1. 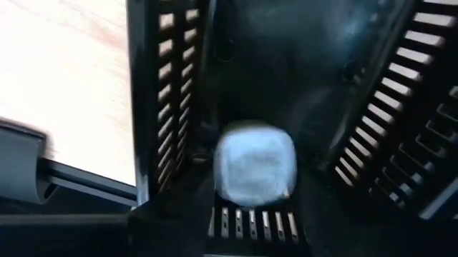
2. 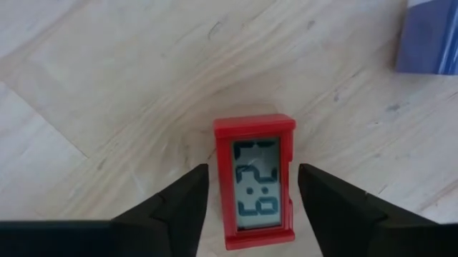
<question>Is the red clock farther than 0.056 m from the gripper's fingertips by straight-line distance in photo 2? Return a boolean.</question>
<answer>false</answer>
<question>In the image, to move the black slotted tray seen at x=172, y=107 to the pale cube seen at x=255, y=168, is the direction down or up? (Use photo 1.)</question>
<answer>down</answer>
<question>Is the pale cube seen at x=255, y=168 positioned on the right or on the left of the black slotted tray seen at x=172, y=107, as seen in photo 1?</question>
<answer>right</answer>
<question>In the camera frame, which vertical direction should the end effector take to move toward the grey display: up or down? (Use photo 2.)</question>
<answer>up</answer>
